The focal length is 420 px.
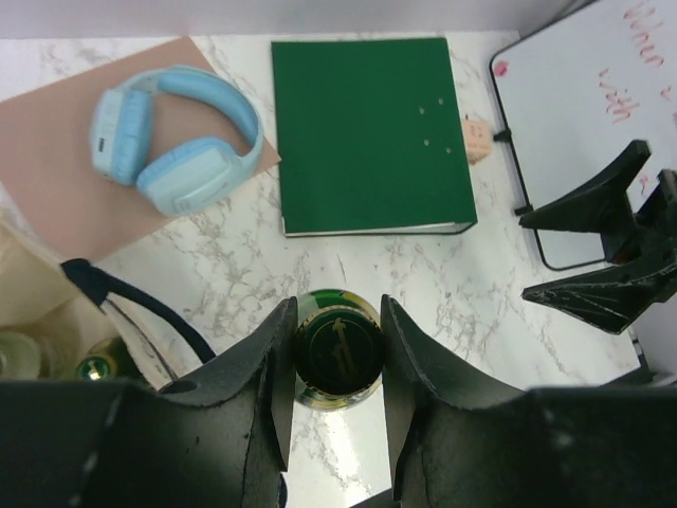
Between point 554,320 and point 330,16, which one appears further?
point 554,320

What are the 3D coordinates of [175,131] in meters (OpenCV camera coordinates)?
(-0.230, -0.168, 0.560)

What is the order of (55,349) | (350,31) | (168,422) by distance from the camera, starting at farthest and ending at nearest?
(350,31)
(55,349)
(168,422)

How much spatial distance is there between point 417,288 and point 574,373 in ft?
1.075

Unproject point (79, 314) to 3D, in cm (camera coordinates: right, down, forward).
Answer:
(-31.1, 7.0, 48.3)

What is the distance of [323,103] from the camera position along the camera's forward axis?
0.628 metres

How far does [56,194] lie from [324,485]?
55.7cm

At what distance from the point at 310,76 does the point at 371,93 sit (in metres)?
0.098

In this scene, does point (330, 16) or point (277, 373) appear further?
point (330, 16)

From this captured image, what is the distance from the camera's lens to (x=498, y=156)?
2.472 feet

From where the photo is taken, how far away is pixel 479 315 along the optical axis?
668 mm

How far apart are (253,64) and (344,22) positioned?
0.564 feet

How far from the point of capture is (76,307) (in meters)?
0.482

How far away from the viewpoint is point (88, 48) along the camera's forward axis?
1.832 feet

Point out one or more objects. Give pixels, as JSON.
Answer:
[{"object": "cap", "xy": [335, 351]}]

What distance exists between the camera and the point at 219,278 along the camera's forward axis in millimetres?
550

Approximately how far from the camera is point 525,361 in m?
0.678

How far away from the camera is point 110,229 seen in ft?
1.634
